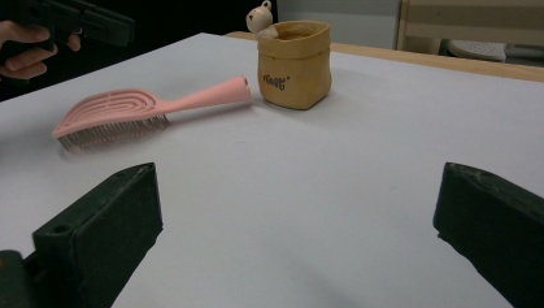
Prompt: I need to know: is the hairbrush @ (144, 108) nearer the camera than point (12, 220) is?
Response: nope

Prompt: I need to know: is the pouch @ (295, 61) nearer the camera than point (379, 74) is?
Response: yep

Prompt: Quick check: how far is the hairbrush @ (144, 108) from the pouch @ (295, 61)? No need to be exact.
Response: 17 centimetres

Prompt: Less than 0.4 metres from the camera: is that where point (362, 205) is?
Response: yep

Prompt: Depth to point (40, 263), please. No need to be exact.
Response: 6 centimetres

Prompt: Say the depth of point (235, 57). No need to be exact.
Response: 49 centimetres

